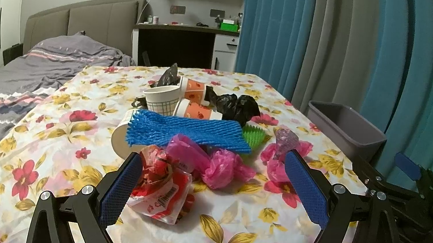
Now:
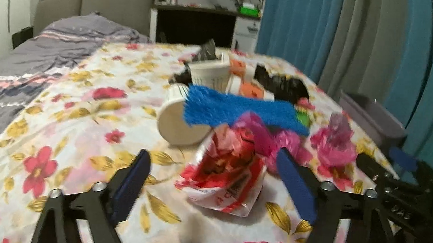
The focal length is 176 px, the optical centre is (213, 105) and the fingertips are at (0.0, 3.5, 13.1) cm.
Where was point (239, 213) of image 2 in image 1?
[166, 220]
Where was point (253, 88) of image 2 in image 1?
[200, 109]
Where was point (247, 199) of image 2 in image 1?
[175, 209]
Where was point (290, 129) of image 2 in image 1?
[226, 148]
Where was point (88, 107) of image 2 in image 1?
[64, 128]
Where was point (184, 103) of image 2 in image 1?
[128, 126]
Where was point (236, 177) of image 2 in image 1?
[158, 189]
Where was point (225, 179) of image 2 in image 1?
[147, 190]
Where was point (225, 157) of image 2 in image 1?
[148, 172]
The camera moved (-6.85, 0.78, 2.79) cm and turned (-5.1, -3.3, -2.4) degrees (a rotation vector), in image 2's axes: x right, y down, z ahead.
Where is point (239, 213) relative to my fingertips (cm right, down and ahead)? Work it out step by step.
Match in image 1: (166, 220)
Lens distortion: too large to triangulate
Depth ≈ 13.5 cm
Right of the camera ≈ 2.3 cm
Down from the camera ≈ 9.7 cm
From the fingertips = (right, down, depth) - fingertips = (2.3, 9.7, 13.5) - (0.0, 3.5, 13.1) = (2.3, 6.2, 0.4) cm
Would the fingertips close on that exact spot? no
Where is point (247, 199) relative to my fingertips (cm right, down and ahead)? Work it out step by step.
Match in image 1: (175, 209)
Lens distortion: too large to triangulate
Depth ≈ 13.7 cm
Right of the camera ≈ 3.0 cm
Down from the camera ≈ 8.3 cm
From the fingertips = (right, down, depth) - fingertips = (3.0, 8.3, 13.7) - (0.0, 3.5, 13.1) = (3.0, 4.8, 0.6) cm
Would the fingertips close on that exact spot? no
